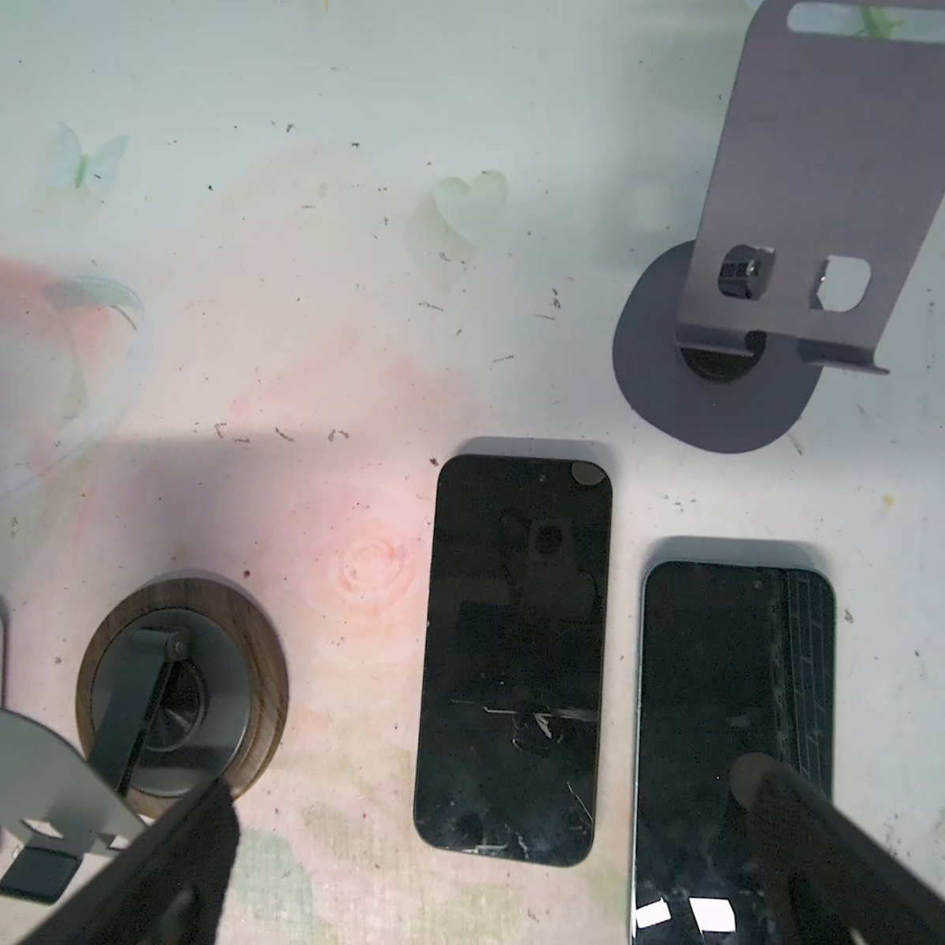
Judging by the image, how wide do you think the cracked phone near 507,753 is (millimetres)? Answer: 71 mm
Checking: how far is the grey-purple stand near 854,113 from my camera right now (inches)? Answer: 5 in
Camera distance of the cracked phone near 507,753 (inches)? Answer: 8 in
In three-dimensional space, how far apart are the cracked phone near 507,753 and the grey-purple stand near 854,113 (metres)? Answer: 0.22 m
